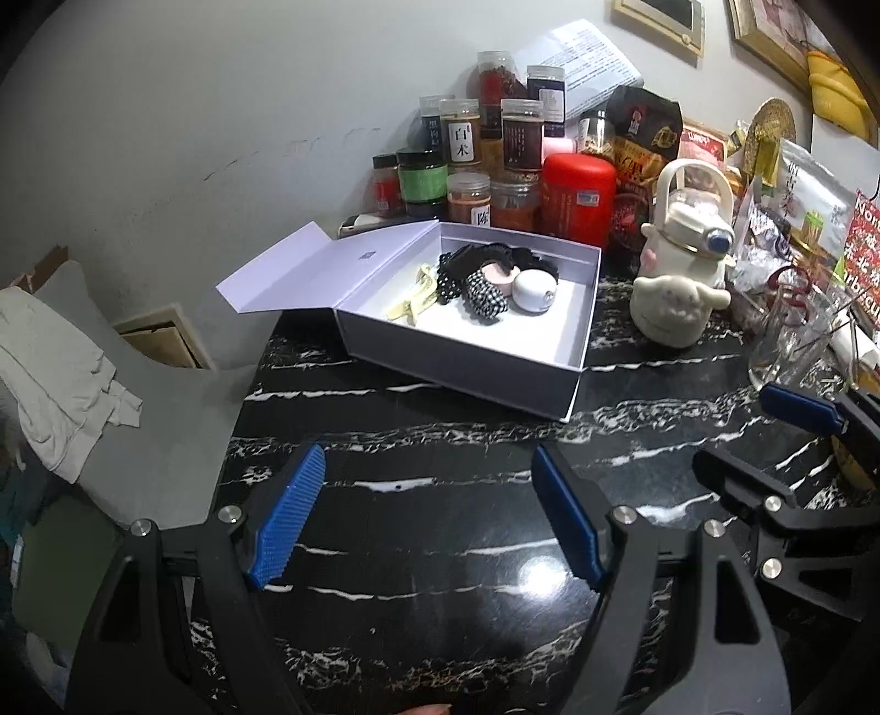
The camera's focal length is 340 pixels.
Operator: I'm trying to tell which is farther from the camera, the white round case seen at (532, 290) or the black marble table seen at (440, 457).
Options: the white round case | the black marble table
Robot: the white round case
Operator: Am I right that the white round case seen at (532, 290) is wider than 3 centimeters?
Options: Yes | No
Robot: Yes
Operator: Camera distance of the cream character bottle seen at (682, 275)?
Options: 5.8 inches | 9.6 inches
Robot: 9.6 inches
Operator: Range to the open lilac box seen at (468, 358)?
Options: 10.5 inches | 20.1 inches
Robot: 10.5 inches
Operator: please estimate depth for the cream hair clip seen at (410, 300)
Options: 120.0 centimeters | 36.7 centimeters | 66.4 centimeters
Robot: 36.7 centimeters
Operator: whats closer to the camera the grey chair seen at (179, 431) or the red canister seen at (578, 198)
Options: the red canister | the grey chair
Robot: the red canister
